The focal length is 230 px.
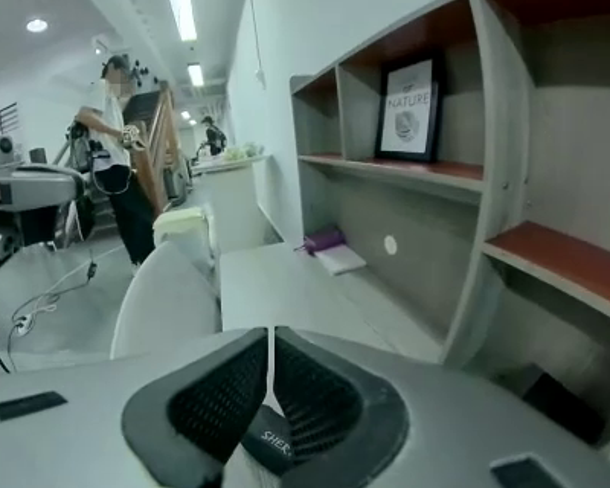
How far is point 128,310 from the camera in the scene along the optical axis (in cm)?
32.1

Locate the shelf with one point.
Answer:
(575,261)

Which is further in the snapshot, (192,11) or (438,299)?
(192,11)

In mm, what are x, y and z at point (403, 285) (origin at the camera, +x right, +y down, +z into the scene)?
(274, 119, 634)

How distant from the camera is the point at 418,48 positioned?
312mm

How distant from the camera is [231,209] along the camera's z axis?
1267mm

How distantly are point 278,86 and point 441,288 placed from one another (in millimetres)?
1382

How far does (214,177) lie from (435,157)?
1072 millimetres

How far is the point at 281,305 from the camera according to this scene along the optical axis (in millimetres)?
610

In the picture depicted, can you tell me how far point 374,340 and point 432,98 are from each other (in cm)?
50.3

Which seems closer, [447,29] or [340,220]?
[447,29]

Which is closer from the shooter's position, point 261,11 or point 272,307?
point 272,307

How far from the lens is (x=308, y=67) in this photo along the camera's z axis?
2.736ft

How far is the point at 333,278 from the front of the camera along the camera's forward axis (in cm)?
71.4

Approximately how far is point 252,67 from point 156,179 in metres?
1.81

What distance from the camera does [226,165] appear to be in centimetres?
112.8

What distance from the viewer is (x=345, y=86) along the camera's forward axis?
17.10 inches

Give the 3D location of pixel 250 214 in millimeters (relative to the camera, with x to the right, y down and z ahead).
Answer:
(-317, -173, 1324)
